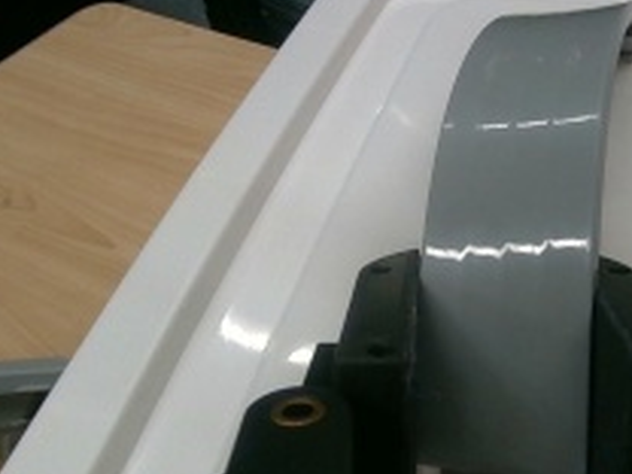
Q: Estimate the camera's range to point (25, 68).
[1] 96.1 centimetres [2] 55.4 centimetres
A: [2]
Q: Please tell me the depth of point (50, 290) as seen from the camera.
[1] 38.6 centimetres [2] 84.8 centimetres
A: [1]
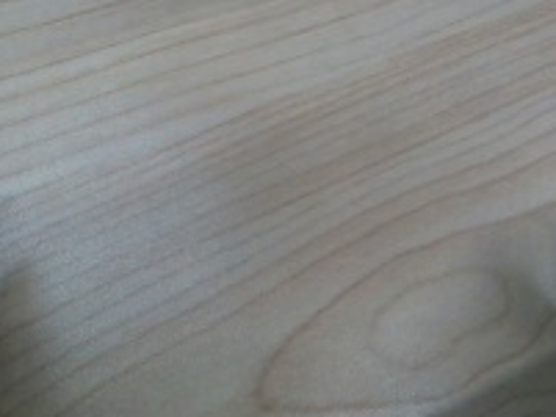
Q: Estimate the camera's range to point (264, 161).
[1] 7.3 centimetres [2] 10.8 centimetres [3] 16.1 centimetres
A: [2]
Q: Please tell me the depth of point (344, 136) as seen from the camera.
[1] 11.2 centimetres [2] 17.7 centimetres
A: [1]
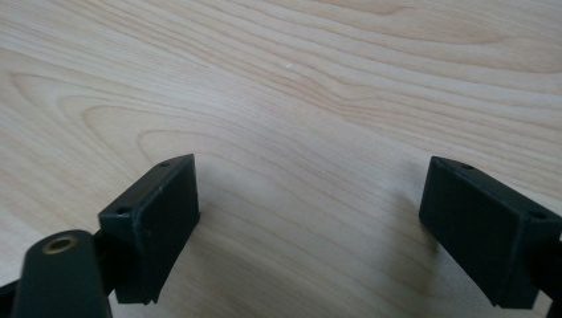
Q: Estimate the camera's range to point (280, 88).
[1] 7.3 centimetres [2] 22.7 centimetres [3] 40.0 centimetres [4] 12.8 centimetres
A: [4]
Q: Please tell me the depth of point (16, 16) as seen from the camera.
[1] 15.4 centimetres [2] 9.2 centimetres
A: [1]
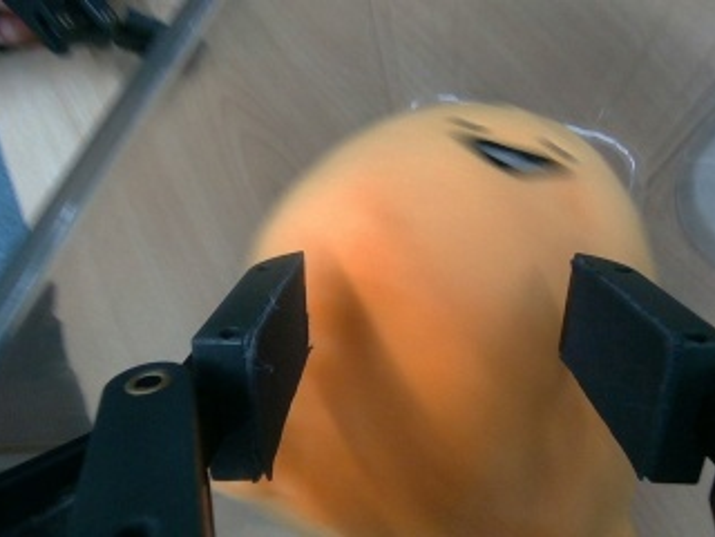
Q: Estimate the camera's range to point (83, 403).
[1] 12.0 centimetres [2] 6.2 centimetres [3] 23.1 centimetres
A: [3]
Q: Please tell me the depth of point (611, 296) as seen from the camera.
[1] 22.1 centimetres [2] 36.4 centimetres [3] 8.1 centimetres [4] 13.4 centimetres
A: [3]
